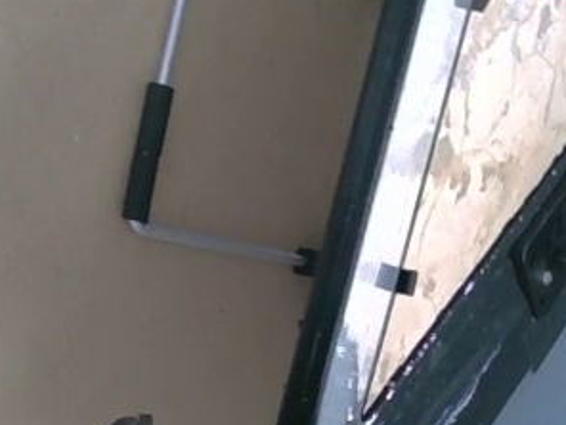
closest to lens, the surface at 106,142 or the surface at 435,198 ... the surface at 106,142
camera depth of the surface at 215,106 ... 34.5 centimetres
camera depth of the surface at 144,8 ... 31.3 centimetres
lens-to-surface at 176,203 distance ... 33.9 centimetres
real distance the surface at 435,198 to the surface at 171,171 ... 19.1 centimetres
